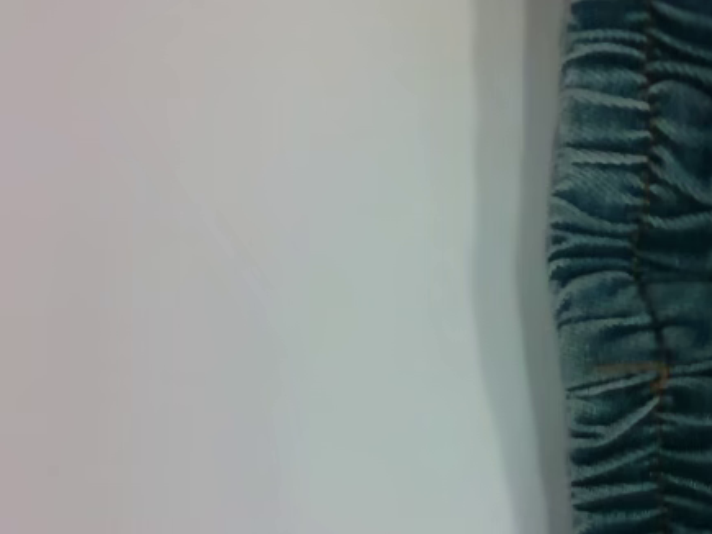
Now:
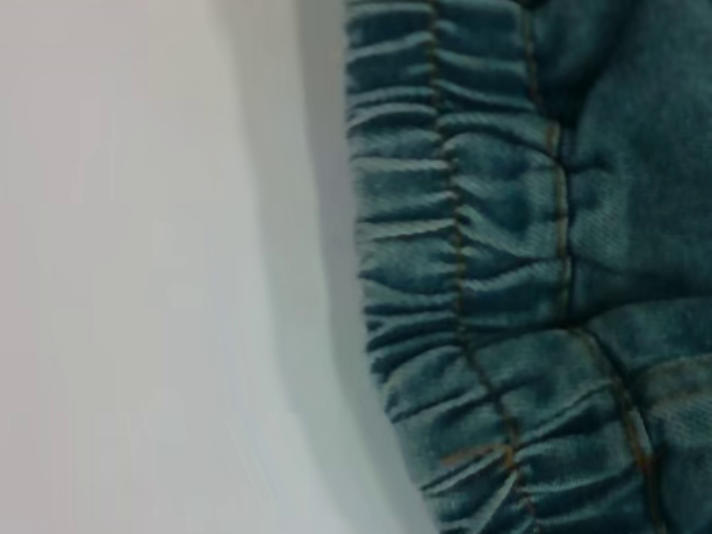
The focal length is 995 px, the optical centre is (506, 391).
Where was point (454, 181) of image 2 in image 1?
[653, 122]
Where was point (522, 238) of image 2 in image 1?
[707, 184]
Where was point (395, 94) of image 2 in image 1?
[612, 35]
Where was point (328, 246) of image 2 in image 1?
[532, 167]
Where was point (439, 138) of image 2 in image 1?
[645, 81]
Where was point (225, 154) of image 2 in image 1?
[455, 69]
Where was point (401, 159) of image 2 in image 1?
[610, 95]
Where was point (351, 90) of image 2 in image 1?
[572, 28]
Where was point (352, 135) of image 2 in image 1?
[568, 67]
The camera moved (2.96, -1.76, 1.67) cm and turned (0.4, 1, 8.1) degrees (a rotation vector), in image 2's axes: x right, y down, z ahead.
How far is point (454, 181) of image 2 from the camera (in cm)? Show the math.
In image 1: (653, 122)
Lens distortion: small
Without the rotation = (653, 122) rotated by (-0.4, -1, -8.1) degrees = (596, 113)
Parallax in x = 596 - 454 = 142 px
Pixels from centre = 596 - 506 = 90 px
Depth = (focal length * move right - pixels from centre * move ahead) / parallax = (995 * 2.96 - 90 * 1.67) / 142 = (2945.2 - 150.3) / 142 = 2794.9 / 142 = 19.7 cm
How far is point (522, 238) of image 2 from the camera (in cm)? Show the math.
In image 1: (707, 184)
Lens distortion: small
Without the rotation = (707, 184) rotated by (-0.4, -1, -8.1) degrees = (658, 167)
Parallax in x = 658 - 522 = 136 px
Pixels from centre = 658 - 506 = 152 px
Depth = (focal length * move right - pixels from centre * move ahead) / parallax = (995 * 2.96 - 152 * 1.67) / 136 = (2945.2 - 253.84) / 136 = 2691.36 / 136 = 19.8 cm
